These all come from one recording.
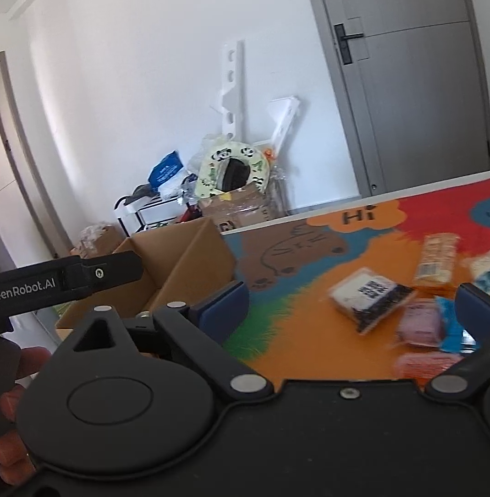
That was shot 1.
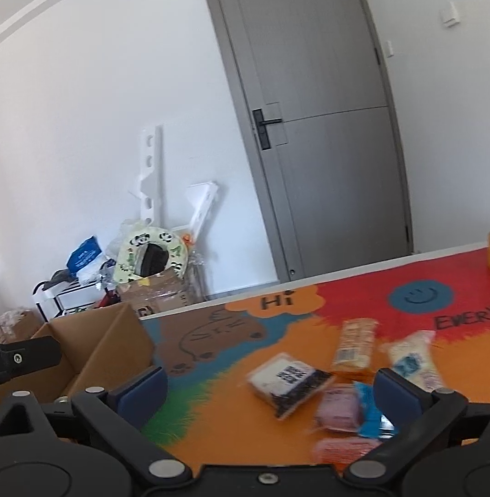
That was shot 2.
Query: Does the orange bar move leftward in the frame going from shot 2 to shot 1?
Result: No.
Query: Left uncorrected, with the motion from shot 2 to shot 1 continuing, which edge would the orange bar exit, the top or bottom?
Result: Top.
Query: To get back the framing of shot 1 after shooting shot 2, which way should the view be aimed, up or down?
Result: Down.
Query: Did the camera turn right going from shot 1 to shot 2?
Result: Yes.
